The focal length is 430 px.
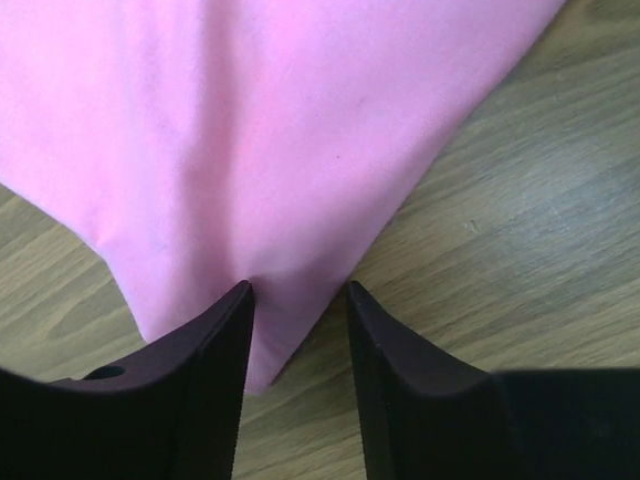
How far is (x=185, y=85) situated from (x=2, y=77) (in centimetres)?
7.4

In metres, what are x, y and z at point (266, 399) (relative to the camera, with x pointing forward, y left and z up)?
(0.166, 0.020, -0.062)

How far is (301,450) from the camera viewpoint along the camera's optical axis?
0.168m

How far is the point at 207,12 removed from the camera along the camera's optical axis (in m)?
0.140

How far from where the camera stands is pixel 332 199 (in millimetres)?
140

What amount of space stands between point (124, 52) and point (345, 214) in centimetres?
9.5

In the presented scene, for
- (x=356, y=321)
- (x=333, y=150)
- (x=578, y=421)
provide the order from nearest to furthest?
(x=578, y=421), (x=356, y=321), (x=333, y=150)

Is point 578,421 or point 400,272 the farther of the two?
point 400,272

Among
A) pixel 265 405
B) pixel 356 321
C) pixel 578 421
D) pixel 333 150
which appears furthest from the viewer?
pixel 265 405

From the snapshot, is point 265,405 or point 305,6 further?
point 265,405

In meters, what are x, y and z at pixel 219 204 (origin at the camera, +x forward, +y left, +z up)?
(0.147, 0.034, 0.012)

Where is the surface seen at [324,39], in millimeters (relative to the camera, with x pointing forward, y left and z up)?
(136, -1, 63)

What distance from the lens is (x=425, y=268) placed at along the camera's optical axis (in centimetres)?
14.6

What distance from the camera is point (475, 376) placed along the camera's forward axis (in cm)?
7.0

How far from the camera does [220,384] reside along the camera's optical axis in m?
0.097

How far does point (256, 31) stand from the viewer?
139mm

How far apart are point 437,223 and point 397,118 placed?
0.036m

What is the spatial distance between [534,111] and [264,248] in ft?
0.313

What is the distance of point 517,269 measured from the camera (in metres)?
0.141

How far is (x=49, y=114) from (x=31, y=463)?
0.498 feet

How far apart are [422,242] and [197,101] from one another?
87 millimetres

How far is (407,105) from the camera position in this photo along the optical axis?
0.134 m
